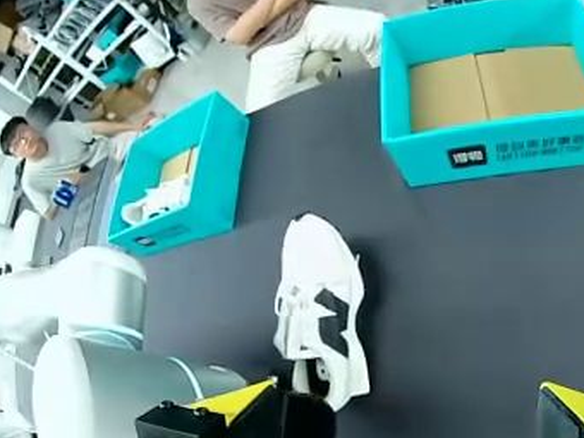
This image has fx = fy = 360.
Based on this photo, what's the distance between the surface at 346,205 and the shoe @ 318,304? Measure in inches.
Approx. 9.0 in

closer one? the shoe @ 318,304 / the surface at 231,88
The shoe @ 318,304

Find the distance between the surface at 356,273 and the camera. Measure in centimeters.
Approx. 50.9 cm

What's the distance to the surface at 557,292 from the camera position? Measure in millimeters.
Approx. 394 mm

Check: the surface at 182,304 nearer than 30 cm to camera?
No

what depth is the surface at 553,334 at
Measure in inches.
Approx. 14.9 in

